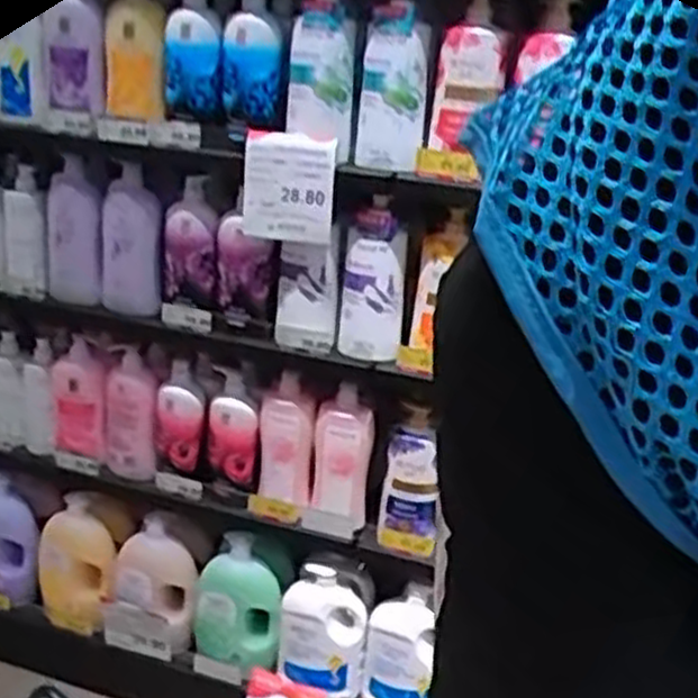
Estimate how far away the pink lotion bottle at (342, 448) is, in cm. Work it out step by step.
Edge pixels: (351, 382), (336, 516)
True size ≈ 23.0 cm
Size in pixels = √((351 − 336)² + (516 − 382)²) = 135 px
Focal length ≈ 880 px
Distance from the camera = focal length × true size ÷ size in pixels = 880 × 23.0 ÷ 135 = 149.9 cm
